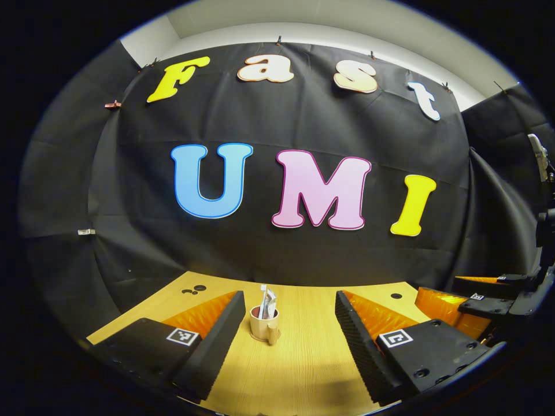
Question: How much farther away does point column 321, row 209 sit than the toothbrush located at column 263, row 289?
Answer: 7.2 inches

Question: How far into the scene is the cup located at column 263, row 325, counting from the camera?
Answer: 15.4 inches

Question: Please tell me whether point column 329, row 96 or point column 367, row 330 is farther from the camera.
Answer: Point column 329, row 96

